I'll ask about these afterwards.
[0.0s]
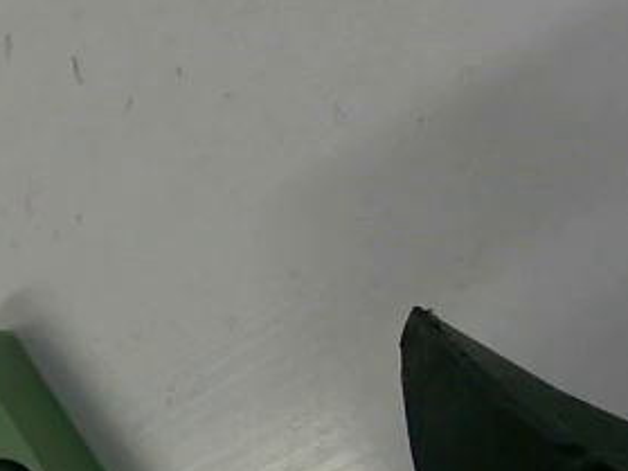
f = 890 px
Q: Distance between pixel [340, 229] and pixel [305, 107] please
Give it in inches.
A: 1.6 in
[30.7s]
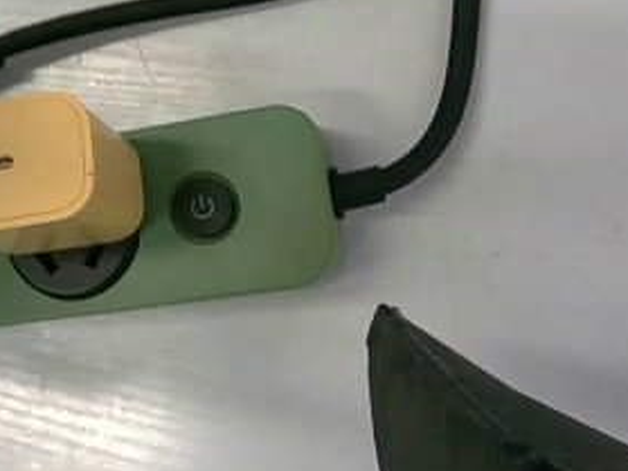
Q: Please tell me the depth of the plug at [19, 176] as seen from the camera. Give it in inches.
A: 7.0 in
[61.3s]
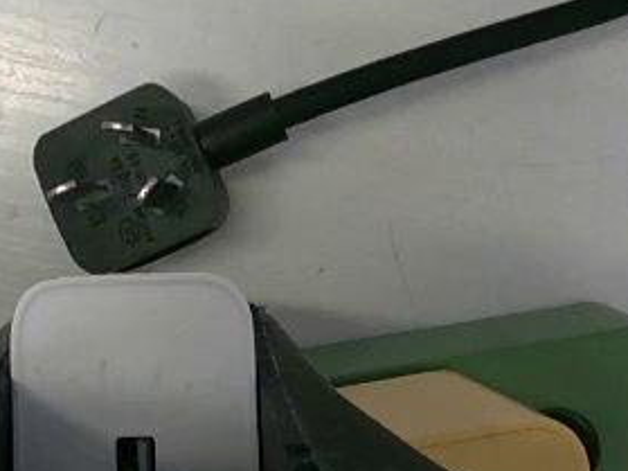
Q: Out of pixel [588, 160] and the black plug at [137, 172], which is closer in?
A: the black plug at [137, 172]
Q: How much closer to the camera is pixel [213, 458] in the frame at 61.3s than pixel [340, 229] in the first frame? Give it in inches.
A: 5.5 in
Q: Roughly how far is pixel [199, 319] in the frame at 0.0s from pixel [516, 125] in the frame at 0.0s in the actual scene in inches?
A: 4.1 in
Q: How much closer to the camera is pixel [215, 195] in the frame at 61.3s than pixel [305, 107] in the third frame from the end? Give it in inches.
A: 3.2 in
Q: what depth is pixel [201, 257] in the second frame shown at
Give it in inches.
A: 8.7 in
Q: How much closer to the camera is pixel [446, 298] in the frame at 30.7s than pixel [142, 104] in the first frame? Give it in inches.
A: 1.7 in
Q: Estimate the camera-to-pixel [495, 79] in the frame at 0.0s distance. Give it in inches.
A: 9.7 in
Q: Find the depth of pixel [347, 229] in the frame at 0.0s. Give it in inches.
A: 9.9 in
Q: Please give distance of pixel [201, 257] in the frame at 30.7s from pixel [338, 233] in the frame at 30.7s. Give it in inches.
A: 1.7 in
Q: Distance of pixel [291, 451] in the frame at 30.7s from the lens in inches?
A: 9.8 in
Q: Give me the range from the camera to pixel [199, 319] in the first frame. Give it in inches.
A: 10.3 in
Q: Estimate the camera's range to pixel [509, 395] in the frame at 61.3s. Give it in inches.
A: 7.2 in
